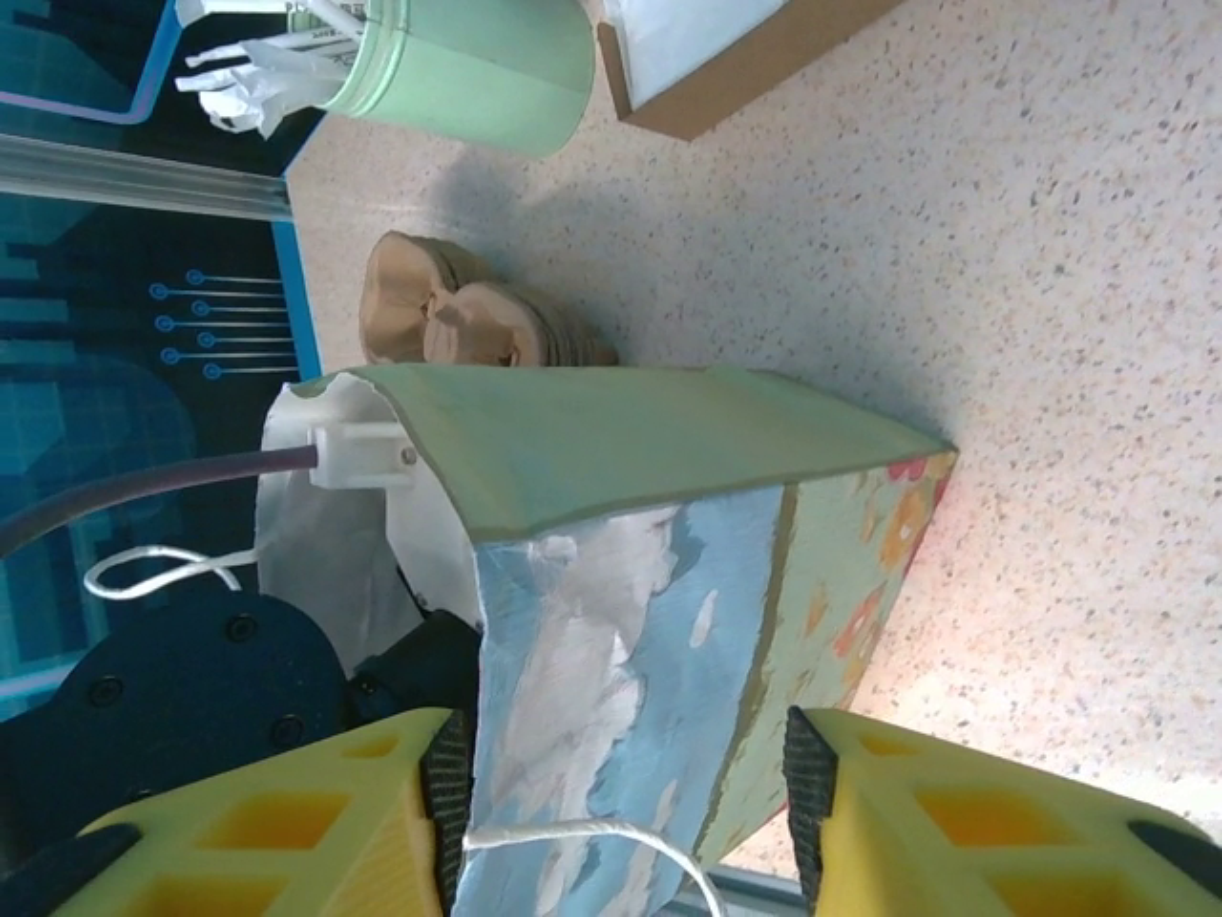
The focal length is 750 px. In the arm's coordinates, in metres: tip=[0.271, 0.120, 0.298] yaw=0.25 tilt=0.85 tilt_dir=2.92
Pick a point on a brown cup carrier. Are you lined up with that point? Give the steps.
Brown cup carrier: pixel (455, 297)
Going straight down, the gripper lands at: (1147, 492)
Gap right in the image ≈ -0.361 m
Gap up in the image ≈ 0.102 m
Image right, in the arm's axes = (cos(yaw), sin(yaw)) = (cos(0.25), sin(0.25)) = (0.969, 0.247)
Image up, in the arm's axes = (-sin(yaw), cos(yaw)) = (-0.247, 0.969)
Move = gap right * image right + gap up * image up = -0.361 * (0.969, 0.247) + 0.102 * (-0.247, 0.969) = (-0.375, 0.010) m
Target = tip + move = (0.271, 0.120) + (-0.375, 0.010) = (-0.104, 0.130) m
Distance to move = sqrt((-0.375)^2 + 0.010^2) = 0.375 m
Lined up (within 0.02 m)? 0.375 >= 0.02, so no
